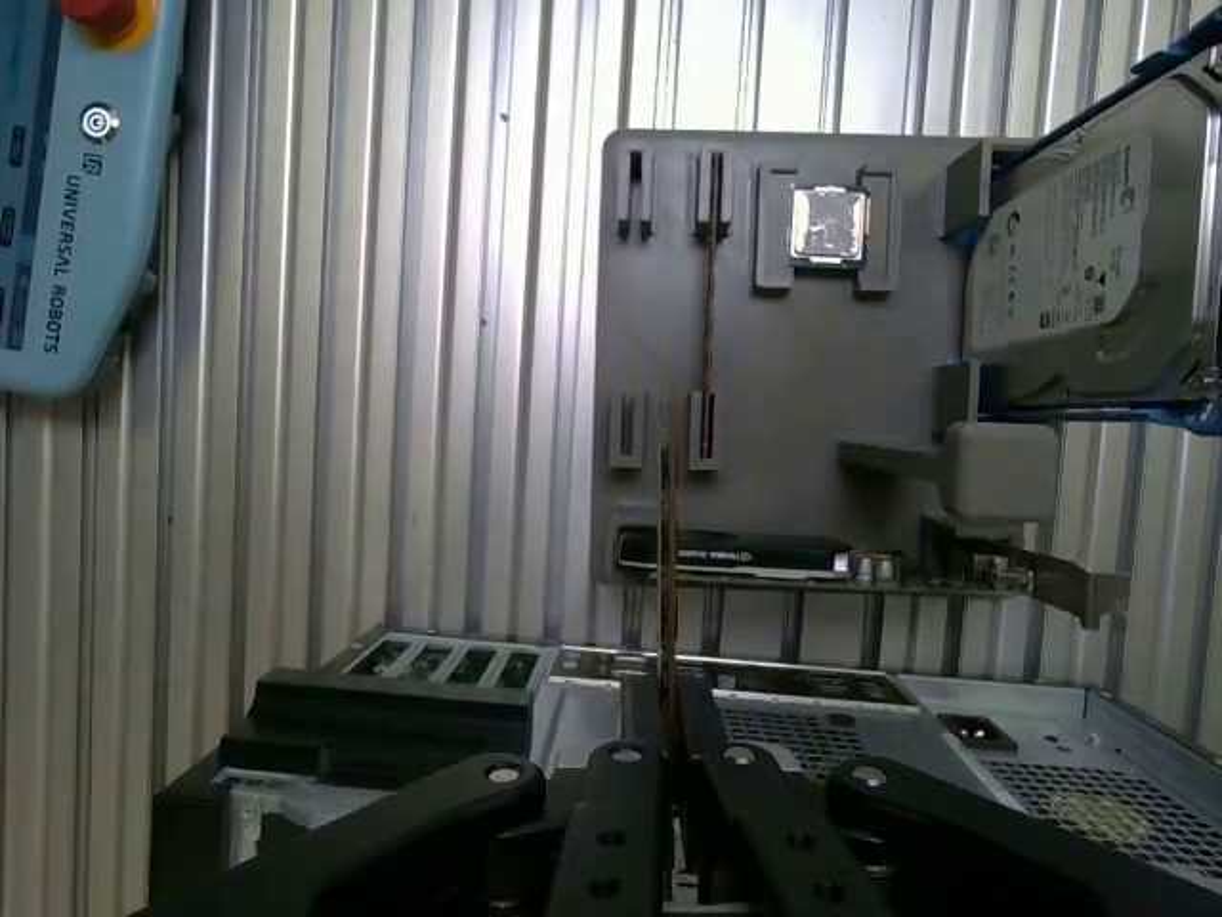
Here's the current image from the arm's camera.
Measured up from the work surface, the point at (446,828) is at 0.273 metres.
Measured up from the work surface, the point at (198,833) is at 0.167 metres.
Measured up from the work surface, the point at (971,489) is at 0.140 metres.
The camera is 0.364 metres above the work surface.
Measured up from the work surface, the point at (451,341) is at 0.000 metres.
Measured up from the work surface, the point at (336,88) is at 0.000 metres.
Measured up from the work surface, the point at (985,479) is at 0.140 metres.
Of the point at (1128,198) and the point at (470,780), the point at (1128,198) is lower.
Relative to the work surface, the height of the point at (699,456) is 0.022 metres.
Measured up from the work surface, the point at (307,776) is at 0.153 metres.
